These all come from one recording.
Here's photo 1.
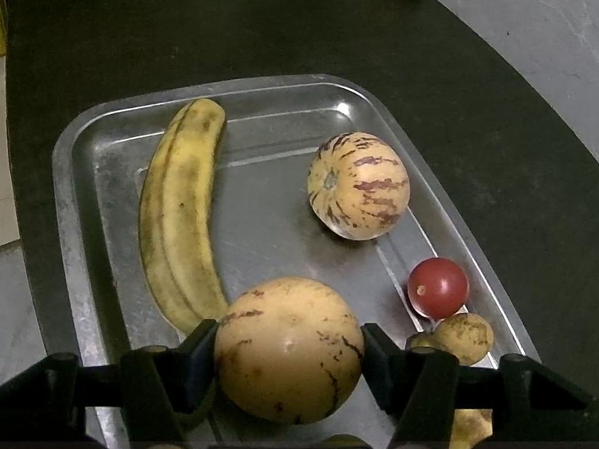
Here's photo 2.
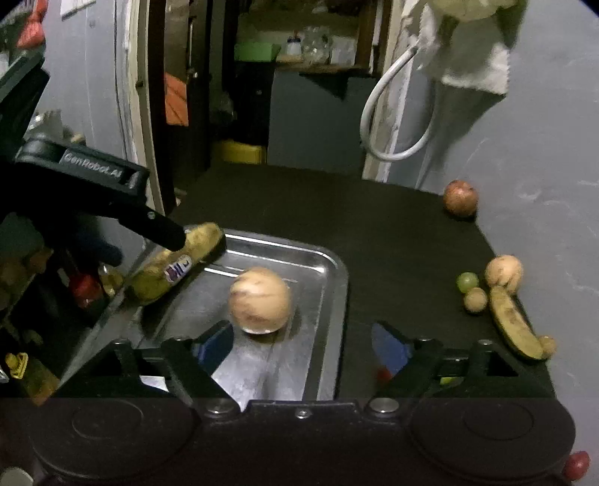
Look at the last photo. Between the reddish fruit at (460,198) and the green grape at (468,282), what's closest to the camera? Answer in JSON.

{"estimate": "green grape"}

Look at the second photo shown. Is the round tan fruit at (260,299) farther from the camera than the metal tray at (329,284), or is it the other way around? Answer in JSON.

{"estimate": "metal tray"}

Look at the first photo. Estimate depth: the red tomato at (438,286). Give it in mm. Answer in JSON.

{"estimate_mm": 190}

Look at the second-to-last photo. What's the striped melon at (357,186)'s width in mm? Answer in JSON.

{"estimate_mm": 52}

